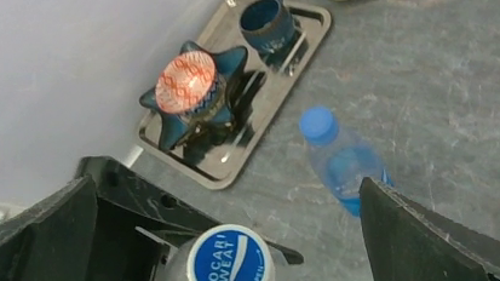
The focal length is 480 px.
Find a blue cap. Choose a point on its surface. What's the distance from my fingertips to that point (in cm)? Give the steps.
Where the fingertips would meet: pixel (227, 188), depth ≈ 14.9 cm
Blue cap: pixel (317, 125), depth ≈ 42.4 cm
Forward = object depth − fingertip depth = 42.4 − 14.9 = 27.5 cm
Right of the fingertips ≈ 7.7 cm
Down from the fingertips ≈ -1.8 cm
Total distance = √(forward² + right² + down²) = √(27.5² + 7.7² + (-1.8)²) = 28.6 cm
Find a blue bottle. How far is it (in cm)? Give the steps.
Pixel: (345, 167)
Edges: (318, 175), (360, 138)
Span in the image = √((360 − 318)² + (175 − 138)²) = 56 px
True span ≈ 5.6 cm
Distance = focal length × true span / span in the image = 480 × 5.6 / 56 = 48.0 cm
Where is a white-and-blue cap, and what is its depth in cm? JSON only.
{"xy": [228, 273], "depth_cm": 16.4}
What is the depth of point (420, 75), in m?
0.646
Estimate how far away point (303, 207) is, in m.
0.639
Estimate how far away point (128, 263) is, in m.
0.255
